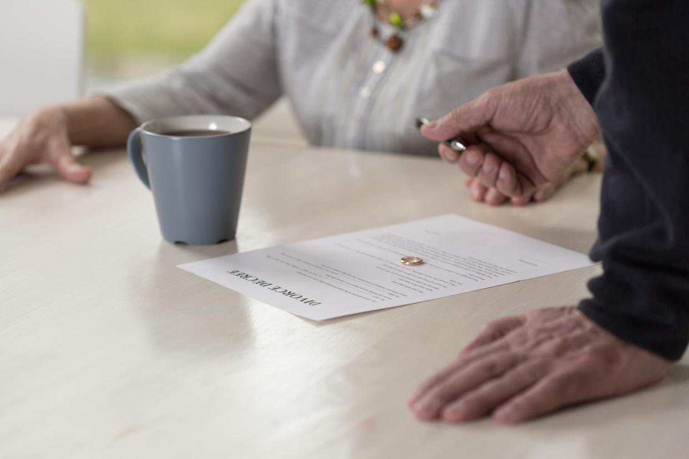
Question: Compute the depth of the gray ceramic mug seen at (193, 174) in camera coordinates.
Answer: 0.876 m

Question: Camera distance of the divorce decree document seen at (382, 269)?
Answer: 0.845 m

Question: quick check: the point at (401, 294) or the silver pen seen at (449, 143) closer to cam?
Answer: The point at (401, 294)

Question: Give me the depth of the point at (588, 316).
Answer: 0.704 m

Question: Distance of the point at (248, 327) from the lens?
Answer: 0.753 m

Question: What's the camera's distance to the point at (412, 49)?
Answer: 1.352 m

